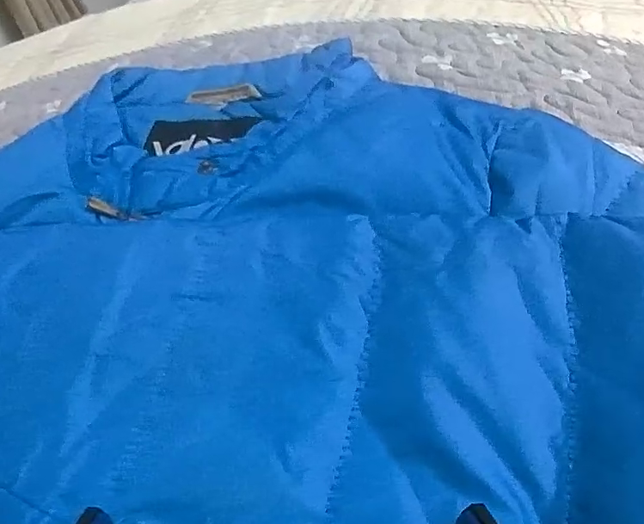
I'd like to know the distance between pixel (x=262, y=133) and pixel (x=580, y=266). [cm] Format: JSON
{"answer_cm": 16.4}
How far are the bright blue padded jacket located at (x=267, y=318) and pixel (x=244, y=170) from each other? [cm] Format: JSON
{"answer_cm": 9.7}
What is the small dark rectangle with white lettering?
a brand label
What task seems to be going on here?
probably folding clothing
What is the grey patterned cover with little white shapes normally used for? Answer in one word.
bedding
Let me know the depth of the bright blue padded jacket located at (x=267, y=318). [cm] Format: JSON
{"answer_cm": 17.2}
